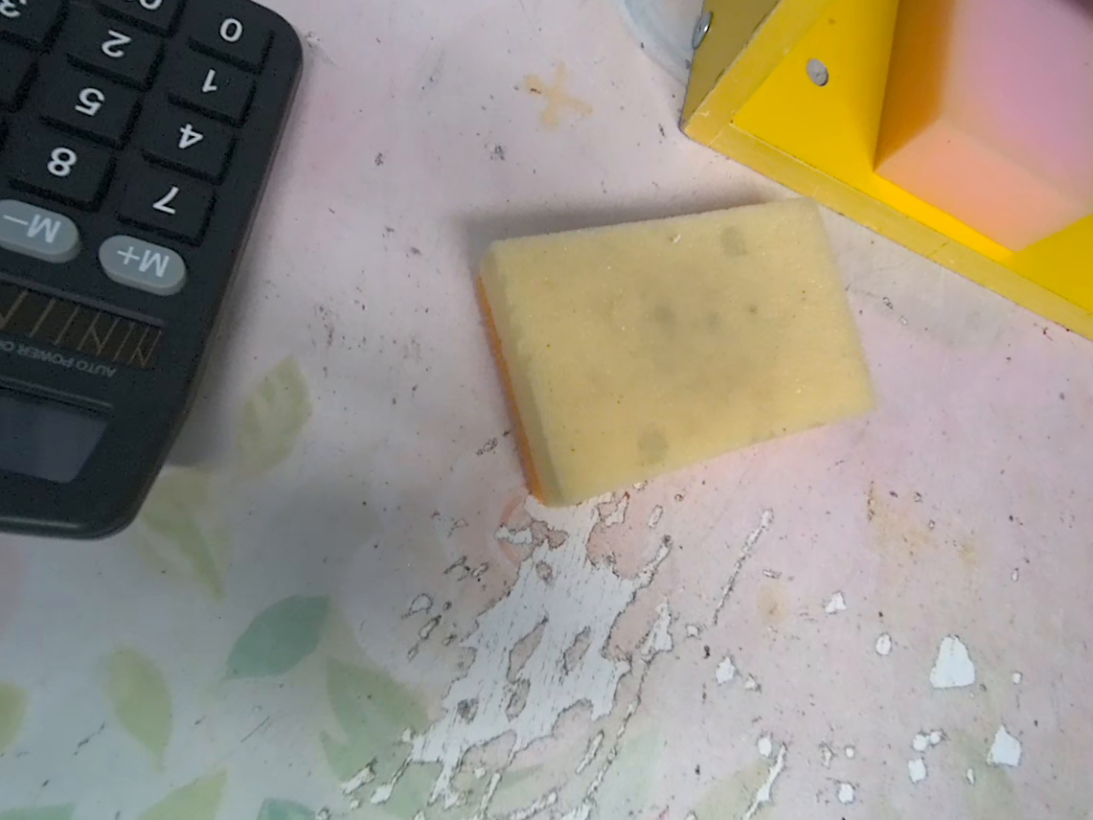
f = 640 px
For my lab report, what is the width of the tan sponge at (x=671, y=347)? Roughly 0.068 m.
